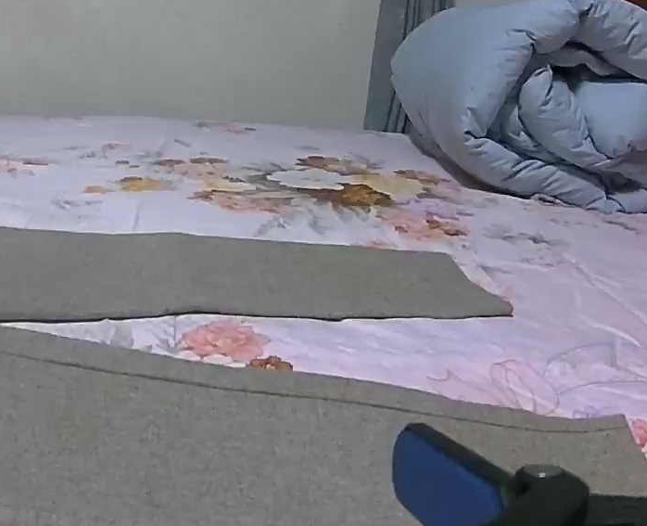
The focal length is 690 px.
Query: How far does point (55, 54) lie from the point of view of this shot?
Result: approx. 177 centimeters
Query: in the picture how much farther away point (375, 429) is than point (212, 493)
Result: approx. 7 centimeters
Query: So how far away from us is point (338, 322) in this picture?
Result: approx. 52 centimeters
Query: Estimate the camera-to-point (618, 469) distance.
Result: approx. 36 centimeters
